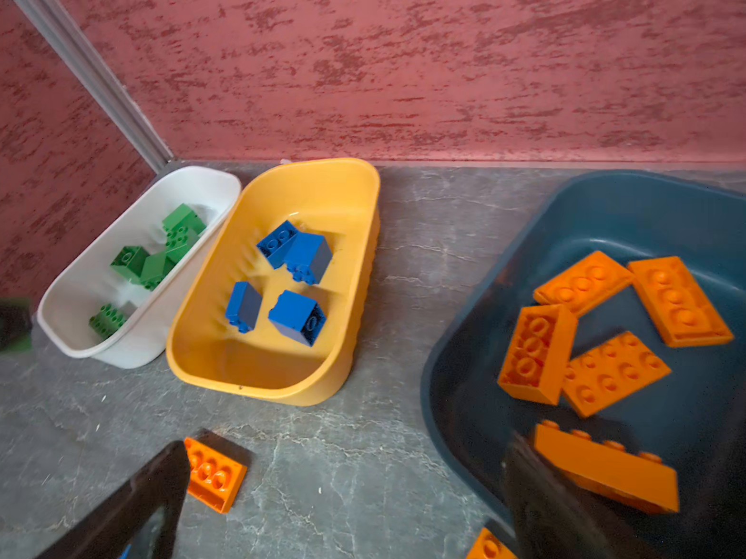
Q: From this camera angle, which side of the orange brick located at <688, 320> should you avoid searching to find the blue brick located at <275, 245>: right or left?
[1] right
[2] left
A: 1
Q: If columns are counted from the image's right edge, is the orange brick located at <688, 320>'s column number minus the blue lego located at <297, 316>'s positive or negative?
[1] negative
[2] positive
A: 1
